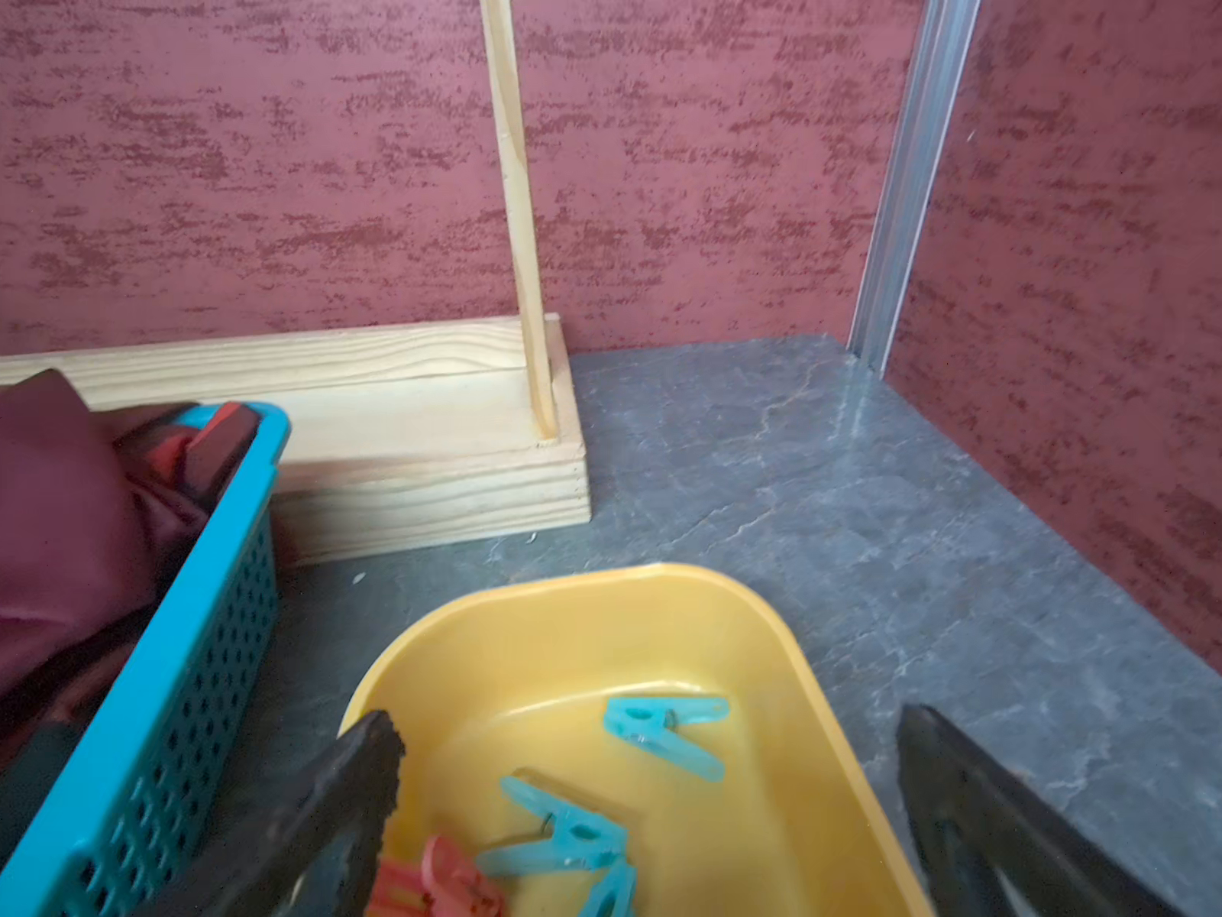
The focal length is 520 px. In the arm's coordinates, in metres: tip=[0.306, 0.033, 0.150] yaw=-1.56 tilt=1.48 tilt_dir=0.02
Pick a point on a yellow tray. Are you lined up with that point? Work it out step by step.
Yellow tray: at (552, 591)
Where the gripper would land if it went straight down: below the image
Offset right in the image ≈ -0.042 m
Offset up in the image ≈ 0.101 m
Image right, in the arm's axes = (cos(yaw), sin(yaw)) = (cos(-1.56), sin(-1.56)) = (0.011, -1.000)
Image up, in the arm's axes = (-sin(yaw), cos(yaw)) = (1.000, 0.011)
Move = offset right * image right + offset up * image up = -0.042 * (0.011, -1.000) + 0.101 * (1.000, 0.011) = (0.101, 0.043) m
Goal = tip + move = (0.306, 0.033) + (0.101, 0.043) = (0.407, 0.076) m
Distance to move = sqrt(0.101^2 + 0.043^2) = 0.110 m
Lined up (within 0.02 m)? 0.110 >= 0.02, so no
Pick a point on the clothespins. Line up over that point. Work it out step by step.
Clothespins: at (661, 735)
Where the gripper would land if it went straight down: below the image
Offset right in the image ≈ 0.004 m
Offset up in the image ≈ 0.074 m
Image right, in the arm's axes = (cos(yaw), sin(yaw)) = (cos(-1.56), sin(-1.56)) = (0.011, -1.000)
Image up, in the arm's axes = (-sin(yaw), cos(yaw)) = (1.000, 0.011)
Move = offset right * image right + offset up * image up = 0.004 * (0.011, -1.000) + 0.074 * (1.000, 0.011) = (0.074, -0.003) m
Goal = tip + move = (0.306, 0.033) + (0.074, -0.003) = (0.380, 0.030) m
Distance to move = sqrt(0.074^2 + (-0.003)^2) = 0.074 m
Lined up to begin with (within 0.02 m)? 0.074 >= 0.02, so no
